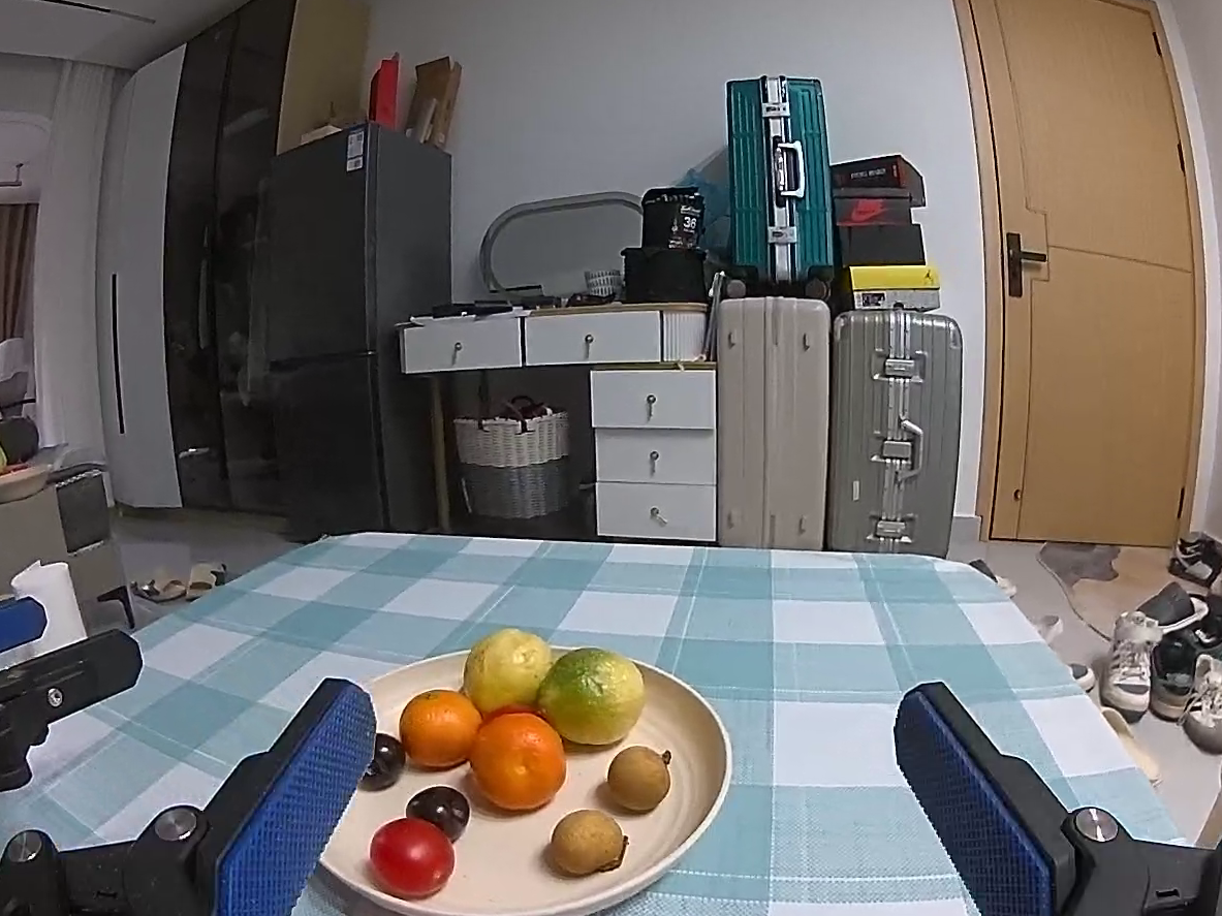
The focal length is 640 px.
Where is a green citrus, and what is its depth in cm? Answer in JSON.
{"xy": [593, 697], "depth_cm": 30.7}
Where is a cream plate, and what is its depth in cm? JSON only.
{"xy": [503, 881], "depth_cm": 22.9}
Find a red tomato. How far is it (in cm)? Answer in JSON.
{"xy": [412, 857], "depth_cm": 20.9}
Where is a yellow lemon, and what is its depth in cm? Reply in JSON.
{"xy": [508, 669], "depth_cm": 32.9}
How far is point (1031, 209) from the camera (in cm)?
189.3
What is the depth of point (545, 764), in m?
0.270
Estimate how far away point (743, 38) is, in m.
1.920
